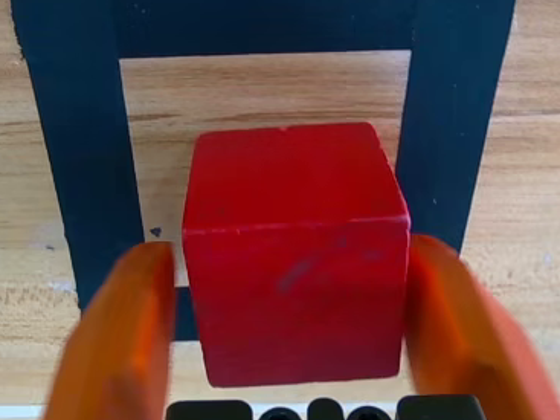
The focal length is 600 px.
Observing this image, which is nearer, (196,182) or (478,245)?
(196,182)

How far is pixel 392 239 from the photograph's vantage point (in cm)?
10.4

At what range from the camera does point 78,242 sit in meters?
0.151

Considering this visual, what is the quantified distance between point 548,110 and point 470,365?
0.229 ft

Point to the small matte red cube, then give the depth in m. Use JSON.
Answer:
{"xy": [292, 251], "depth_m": 0.105}

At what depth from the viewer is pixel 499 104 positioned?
0.449 feet

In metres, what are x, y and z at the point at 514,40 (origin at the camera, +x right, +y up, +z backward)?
(0.049, 0.036, -0.129)

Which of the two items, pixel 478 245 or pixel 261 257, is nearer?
pixel 261 257

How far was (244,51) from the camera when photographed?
12.8 cm

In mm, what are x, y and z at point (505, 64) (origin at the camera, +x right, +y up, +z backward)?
(48, 31, -132)

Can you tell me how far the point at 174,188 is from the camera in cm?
14.4

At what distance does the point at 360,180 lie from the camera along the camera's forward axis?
11.2cm

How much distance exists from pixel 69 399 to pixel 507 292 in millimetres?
120

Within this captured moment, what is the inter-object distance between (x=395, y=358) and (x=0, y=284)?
10.6 cm

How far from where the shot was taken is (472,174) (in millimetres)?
146

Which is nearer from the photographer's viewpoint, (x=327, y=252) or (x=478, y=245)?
(x=327, y=252)

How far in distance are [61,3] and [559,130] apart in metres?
0.113

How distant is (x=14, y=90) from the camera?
13.0 centimetres
